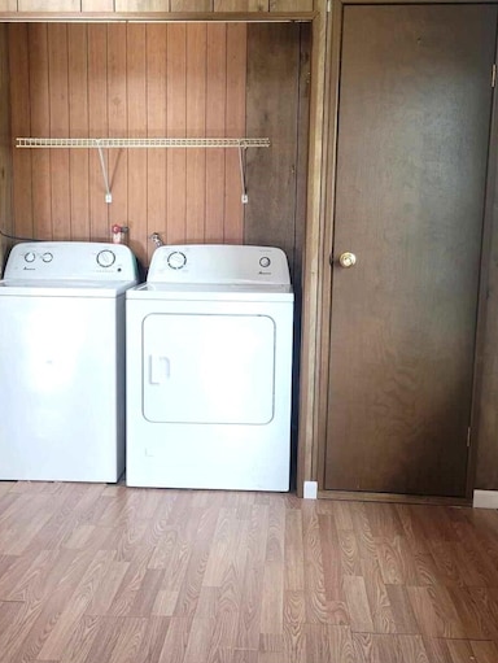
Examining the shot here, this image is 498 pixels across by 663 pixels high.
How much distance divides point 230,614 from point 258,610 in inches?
3.6

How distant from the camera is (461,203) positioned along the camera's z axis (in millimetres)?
3315

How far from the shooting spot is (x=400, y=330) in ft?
11.1

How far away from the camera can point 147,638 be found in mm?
2247

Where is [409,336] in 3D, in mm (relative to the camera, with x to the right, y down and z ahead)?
(671, 23, 3387)

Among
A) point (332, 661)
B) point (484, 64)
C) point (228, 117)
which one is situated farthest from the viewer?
point (228, 117)

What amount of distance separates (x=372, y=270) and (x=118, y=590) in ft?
5.42

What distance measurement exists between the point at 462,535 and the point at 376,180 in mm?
1454

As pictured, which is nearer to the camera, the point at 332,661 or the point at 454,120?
the point at 332,661

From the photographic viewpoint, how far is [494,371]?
3.37 meters

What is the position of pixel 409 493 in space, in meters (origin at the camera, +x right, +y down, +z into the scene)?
(0.69, 0.70, 3.46)

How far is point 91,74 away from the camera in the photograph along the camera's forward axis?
402cm

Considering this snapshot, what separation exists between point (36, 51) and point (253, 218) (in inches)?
53.7

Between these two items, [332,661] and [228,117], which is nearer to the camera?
[332,661]

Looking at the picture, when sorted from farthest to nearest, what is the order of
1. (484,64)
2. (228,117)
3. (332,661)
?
(228,117) > (484,64) > (332,661)

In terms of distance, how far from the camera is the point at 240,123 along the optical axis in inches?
157

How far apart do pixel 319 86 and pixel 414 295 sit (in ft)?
3.06

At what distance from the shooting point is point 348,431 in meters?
3.45

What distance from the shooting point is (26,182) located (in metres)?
4.10

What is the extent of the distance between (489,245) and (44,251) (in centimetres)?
212

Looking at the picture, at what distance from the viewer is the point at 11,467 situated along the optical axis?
11.7 ft

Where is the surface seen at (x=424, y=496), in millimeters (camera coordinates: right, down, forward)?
(757, 711, 3458)

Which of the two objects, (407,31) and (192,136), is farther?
(192,136)
